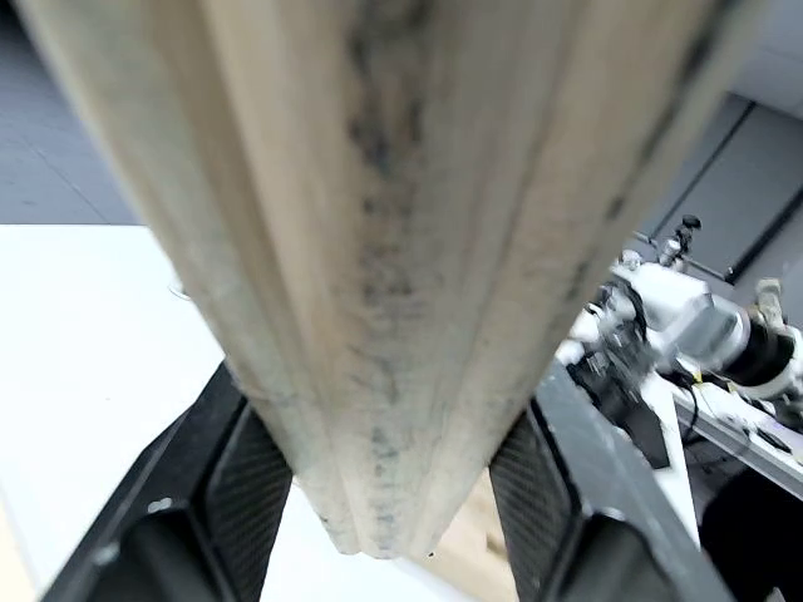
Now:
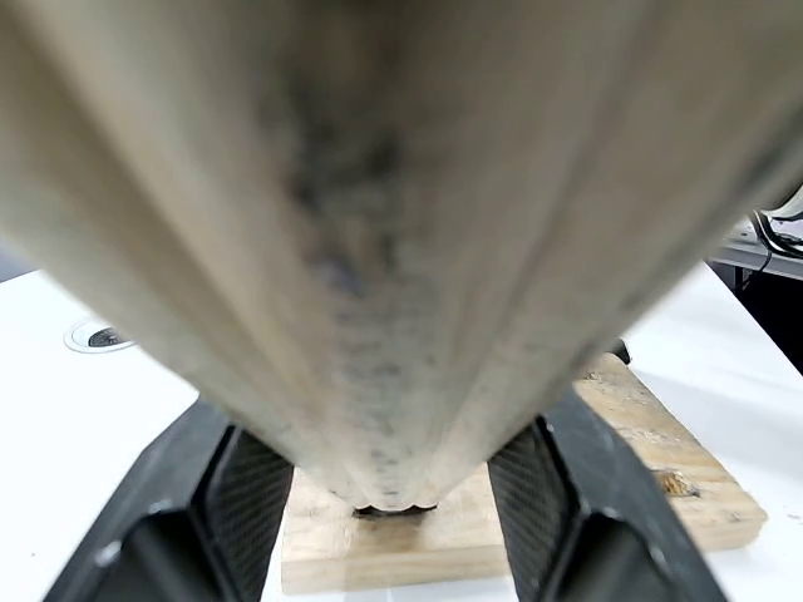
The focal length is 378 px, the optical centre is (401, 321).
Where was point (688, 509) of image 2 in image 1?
hidden
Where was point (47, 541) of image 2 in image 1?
[121, 400]
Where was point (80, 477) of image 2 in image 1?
[153, 374]
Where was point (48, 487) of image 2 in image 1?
[132, 371]
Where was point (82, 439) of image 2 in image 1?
[161, 352]
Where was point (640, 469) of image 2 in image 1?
on the gripper
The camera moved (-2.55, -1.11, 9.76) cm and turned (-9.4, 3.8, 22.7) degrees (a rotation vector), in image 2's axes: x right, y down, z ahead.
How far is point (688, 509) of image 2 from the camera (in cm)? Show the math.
Match in image 1: hidden, so can't triangulate
Estimated depth ≈ 17.7 cm
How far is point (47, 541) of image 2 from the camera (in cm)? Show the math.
Match in image 1: (121, 400)
Lens distortion: small
Without the rotation = (121, 400) rotated by (9.4, -3.8, -22.7) degrees = (136, 447)
Shift in y = 447 − 541 = -94 px
Pixels from centre = 447 − 321 = 126 px
Depth = (focal length × move down − pixels from centre × move ahead) / shift = (378 × (-1.11) − 126 × 9.76) / (-94) = (-419.58 − 1229.76) / (-94) = -1649.34 / (-94) = 17.5 cm
